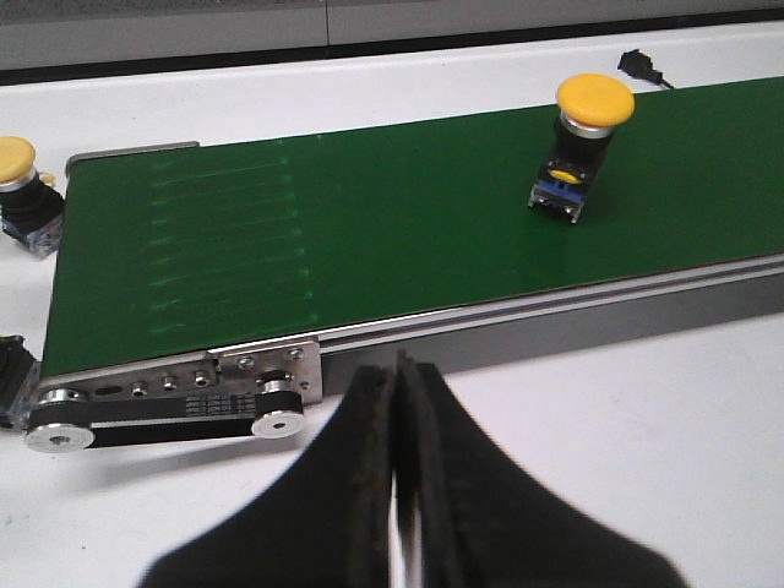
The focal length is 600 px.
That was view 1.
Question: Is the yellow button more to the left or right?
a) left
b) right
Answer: b) right

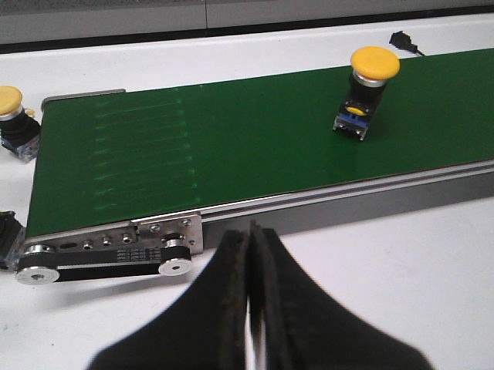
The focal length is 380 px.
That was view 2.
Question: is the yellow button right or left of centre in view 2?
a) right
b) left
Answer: a) right

